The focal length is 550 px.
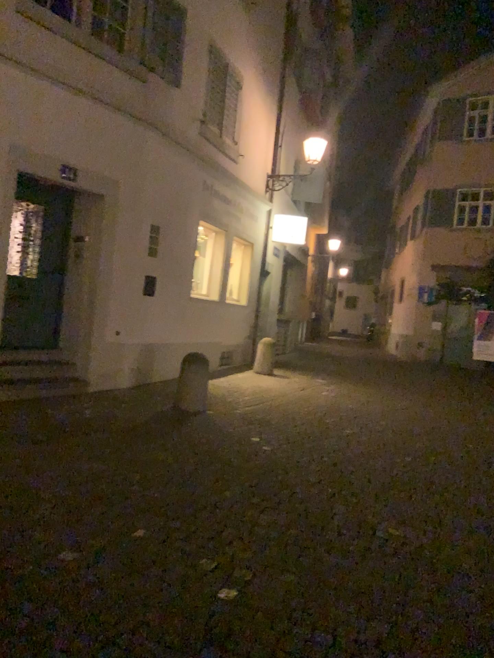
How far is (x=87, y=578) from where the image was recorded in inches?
107

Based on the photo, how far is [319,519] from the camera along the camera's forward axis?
388cm

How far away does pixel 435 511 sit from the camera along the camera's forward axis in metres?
4.31

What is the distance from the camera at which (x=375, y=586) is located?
305cm

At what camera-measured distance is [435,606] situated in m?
2.92

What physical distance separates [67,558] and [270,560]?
1.12 m

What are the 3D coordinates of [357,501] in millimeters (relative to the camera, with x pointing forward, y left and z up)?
(4328, -876, -1410)

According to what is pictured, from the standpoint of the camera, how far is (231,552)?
3.19m

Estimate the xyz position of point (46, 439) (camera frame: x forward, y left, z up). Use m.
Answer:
(4.66, 1.69, -1.00)

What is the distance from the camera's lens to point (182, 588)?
2.75 metres

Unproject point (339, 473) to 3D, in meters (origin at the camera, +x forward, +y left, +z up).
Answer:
(4.94, -0.84, -1.36)

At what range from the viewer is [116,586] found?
8.78 feet

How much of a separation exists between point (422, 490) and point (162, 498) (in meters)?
2.30

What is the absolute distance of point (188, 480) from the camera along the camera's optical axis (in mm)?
4219
